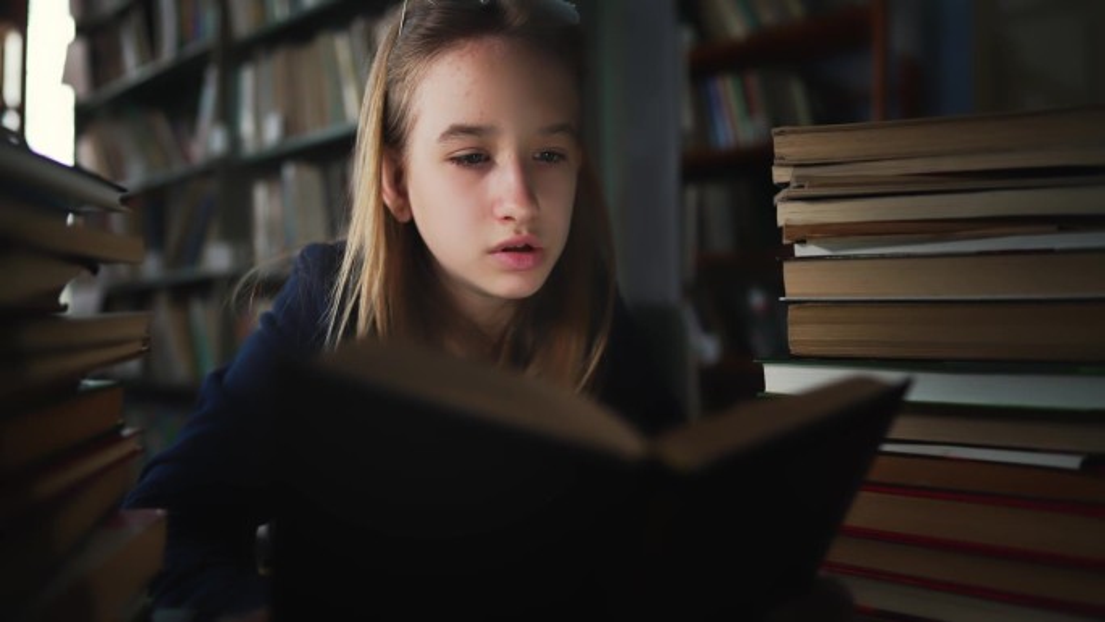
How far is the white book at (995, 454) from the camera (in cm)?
45.2
